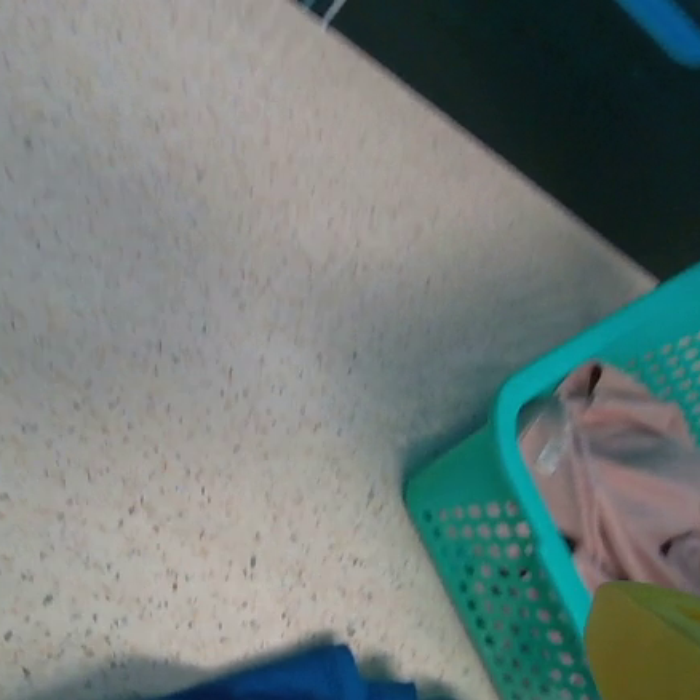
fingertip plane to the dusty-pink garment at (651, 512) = 9.9 inches
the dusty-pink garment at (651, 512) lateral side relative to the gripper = right
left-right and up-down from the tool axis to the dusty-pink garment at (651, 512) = right by 9.4 inches, down by 7.1 inches
